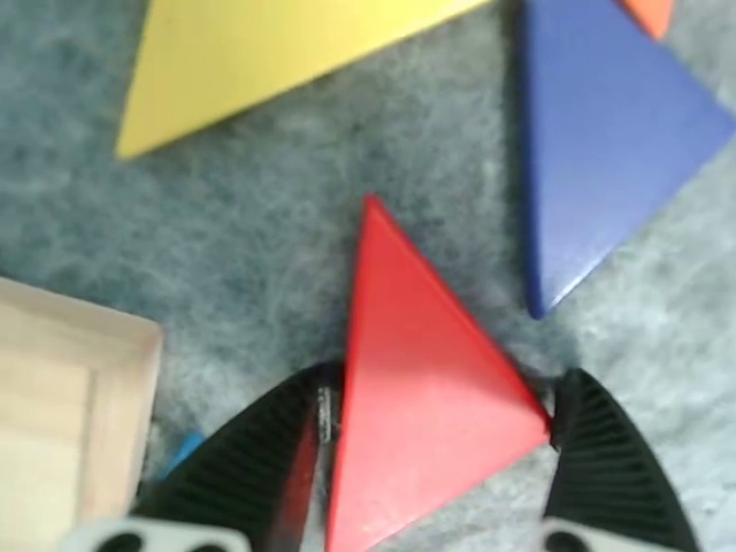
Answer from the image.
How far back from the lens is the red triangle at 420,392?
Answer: Maybe 4.2 inches.
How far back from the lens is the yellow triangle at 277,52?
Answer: Maybe 3.3 inches.
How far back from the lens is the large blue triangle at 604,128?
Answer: Maybe 3.4 inches.
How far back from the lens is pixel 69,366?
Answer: Maybe 4.5 inches.
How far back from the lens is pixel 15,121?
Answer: Maybe 3.8 inches.
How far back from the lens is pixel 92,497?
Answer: Maybe 4.8 inches.
